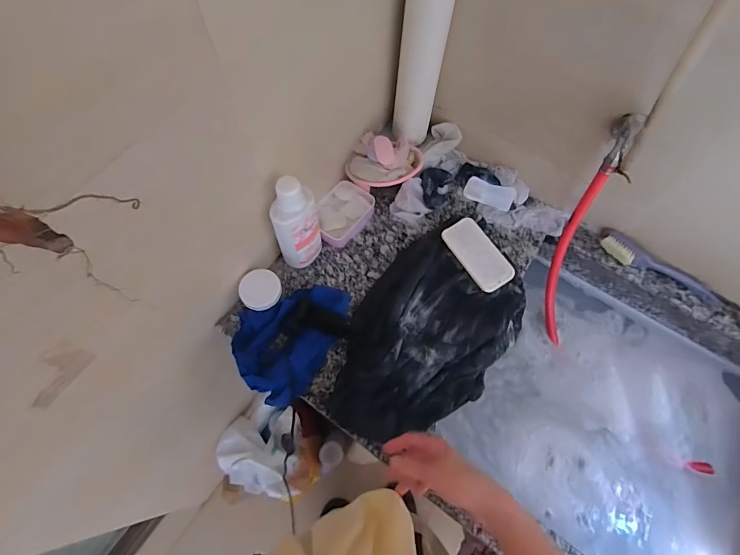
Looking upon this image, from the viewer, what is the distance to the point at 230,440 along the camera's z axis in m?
1.002

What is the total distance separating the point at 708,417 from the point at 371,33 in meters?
0.942

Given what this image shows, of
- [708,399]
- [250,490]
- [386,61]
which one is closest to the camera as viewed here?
[386,61]

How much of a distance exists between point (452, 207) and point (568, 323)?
351mm

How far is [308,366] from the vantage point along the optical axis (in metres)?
0.633

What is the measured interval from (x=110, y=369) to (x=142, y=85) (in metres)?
0.377

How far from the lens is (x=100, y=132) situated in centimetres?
34.5

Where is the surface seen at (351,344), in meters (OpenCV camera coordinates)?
(-0.032, 0.111, 0.666)

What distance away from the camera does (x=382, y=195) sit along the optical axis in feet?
2.671

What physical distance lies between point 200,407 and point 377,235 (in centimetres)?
55.3

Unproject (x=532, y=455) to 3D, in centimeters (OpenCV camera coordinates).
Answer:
(30.2, 32.9, 75.2)

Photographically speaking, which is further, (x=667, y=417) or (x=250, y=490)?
(x=250, y=490)

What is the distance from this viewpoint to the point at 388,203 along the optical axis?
2.640 feet

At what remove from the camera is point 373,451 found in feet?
2.021

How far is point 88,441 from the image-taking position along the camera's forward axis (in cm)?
58.4

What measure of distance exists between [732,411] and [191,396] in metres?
1.082

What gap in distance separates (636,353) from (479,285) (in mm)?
419

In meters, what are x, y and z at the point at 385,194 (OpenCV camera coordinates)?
(0.032, -0.177, 0.814)

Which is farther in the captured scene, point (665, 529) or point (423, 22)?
point (665, 529)

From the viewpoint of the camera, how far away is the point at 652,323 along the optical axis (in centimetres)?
86.4

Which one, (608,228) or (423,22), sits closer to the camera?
(423,22)

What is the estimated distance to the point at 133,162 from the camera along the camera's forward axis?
1.246 ft

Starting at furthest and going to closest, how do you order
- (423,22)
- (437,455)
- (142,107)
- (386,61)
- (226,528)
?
(226,528) > (386,61) > (423,22) > (437,455) > (142,107)
